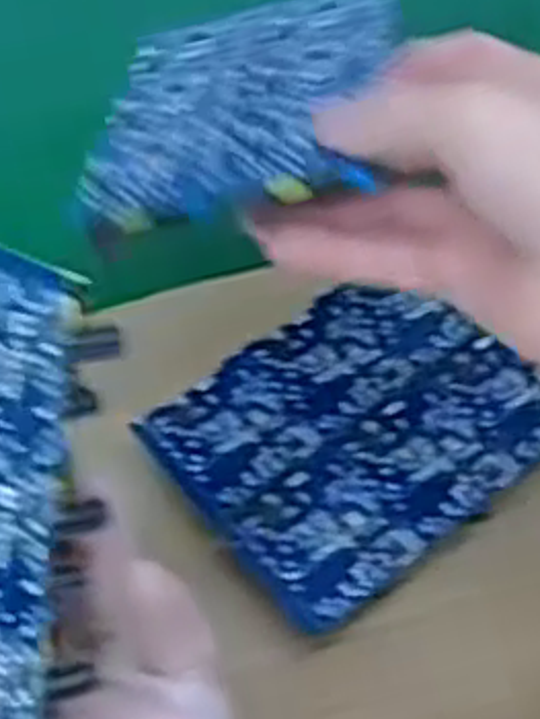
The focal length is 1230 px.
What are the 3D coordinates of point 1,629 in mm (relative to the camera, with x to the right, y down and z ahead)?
(-65, 64, 304)

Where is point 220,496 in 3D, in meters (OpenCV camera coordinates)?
(-0.016, 0.043, 0.405)

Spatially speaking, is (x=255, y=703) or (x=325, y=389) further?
(x=325, y=389)

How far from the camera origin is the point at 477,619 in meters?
0.387

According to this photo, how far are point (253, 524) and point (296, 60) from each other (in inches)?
5.89

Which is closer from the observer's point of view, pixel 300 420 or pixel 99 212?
pixel 99 212

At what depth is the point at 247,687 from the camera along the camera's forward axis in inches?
14.93

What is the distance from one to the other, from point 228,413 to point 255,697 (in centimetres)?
9.2

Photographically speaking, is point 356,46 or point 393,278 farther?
point 356,46

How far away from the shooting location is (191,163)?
1.186ft

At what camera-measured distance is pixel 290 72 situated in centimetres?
39.0

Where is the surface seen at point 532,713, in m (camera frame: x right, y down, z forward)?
(0.076, 0.101, 0.373)

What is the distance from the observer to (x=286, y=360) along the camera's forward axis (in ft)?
1.420

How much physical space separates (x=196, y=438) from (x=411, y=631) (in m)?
0.093

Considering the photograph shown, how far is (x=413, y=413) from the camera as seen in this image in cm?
41.9

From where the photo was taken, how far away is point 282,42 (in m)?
0.413

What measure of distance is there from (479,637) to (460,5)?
0.894 m

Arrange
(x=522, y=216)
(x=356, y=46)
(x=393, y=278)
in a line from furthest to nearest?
1. (x=356, y=46)
2. (x=393, y=278)
3. (x=522, y=216)

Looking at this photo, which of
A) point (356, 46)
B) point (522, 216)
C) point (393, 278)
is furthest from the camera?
point (356, 46)

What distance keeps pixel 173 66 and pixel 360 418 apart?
13.8cm

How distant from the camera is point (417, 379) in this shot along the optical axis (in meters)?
0.426

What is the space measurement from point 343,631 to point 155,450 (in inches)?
3.34

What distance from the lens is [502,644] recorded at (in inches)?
15.05
